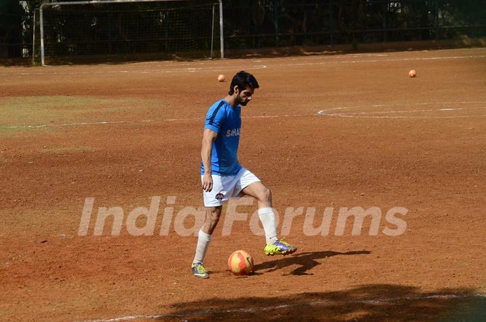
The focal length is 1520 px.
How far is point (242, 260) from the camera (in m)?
17.000
